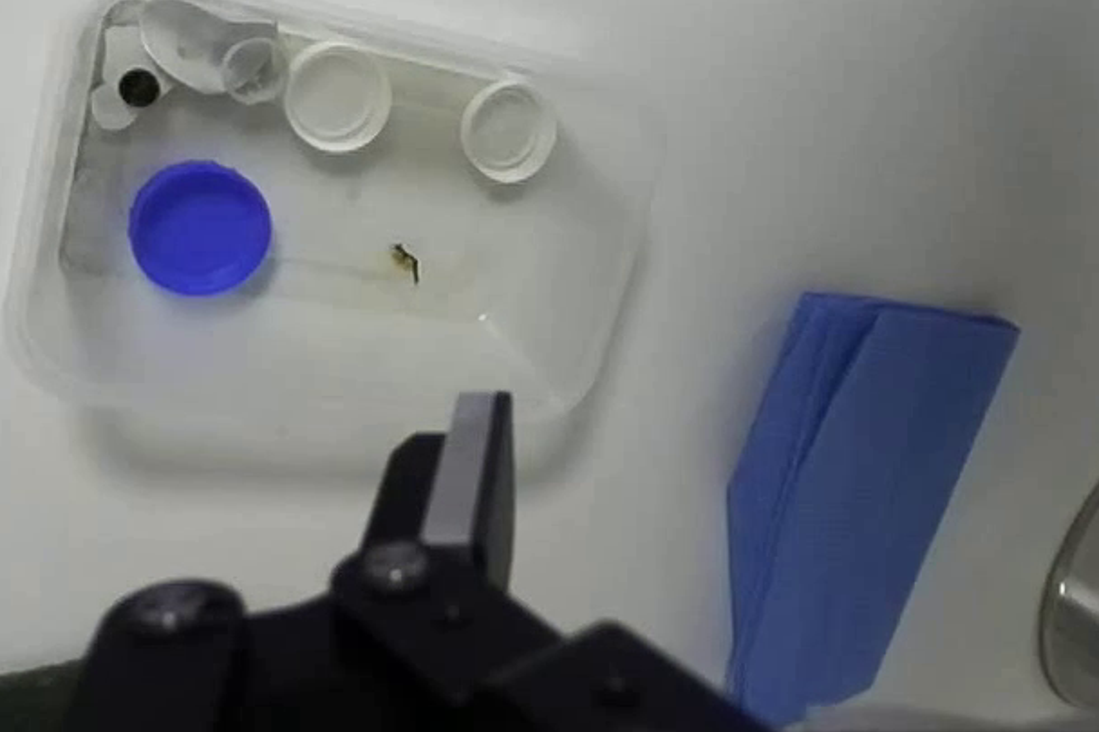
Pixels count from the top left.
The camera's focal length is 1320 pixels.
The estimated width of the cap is 4 cm.
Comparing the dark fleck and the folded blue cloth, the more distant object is the folded blue cloth.
